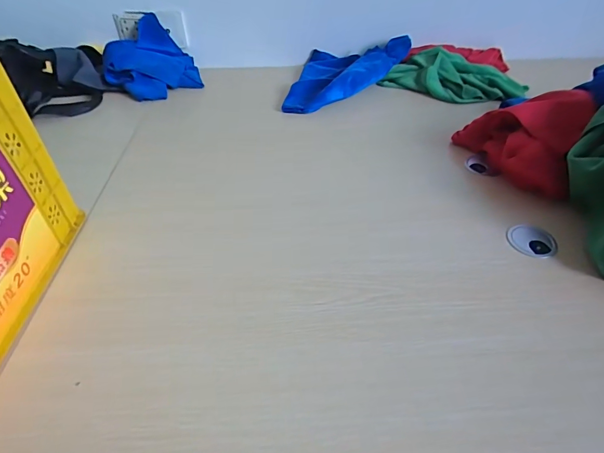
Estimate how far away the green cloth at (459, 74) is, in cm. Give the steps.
Opposite edges: (397, 64), (525, 95)
True size: about 33.6 cm
Size in the image = sqrt((525 - 397)^2 + (95 - 64)^2) = 132 px
Focal length: about 370 px
Depth = focal length * true size / size in the image = 370 * 33.6 / 132 = 94.2 cm
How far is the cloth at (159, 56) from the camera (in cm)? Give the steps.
Opposite edges: (144, 13), (203, 87)
True size: about 24.5 cm
Size in the image = sqrt((203 - 144)^2 + (87 - 13)^2) = 95 px
Depth = focal length * true size / size in the image = 370 * 24.5 / 95 = 95.4 cm
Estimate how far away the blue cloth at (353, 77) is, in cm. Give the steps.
Opposite edges: (285, 97), (411, 44)
True size: about 35.3 cm
Size in the image = sqrt((411 - 285)^2 + (97 - 44)^2) = 137 px
Depth = focal length * true size / size in the image = 370 * 35.3 / 137 = 95.3 cm
